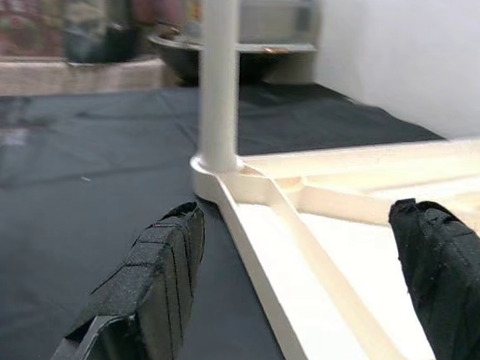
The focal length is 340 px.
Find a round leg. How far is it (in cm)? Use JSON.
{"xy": [219, 74], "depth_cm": 32.4}
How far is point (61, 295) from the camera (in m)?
0.241
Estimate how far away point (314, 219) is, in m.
0.341
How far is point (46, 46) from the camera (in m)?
0.898
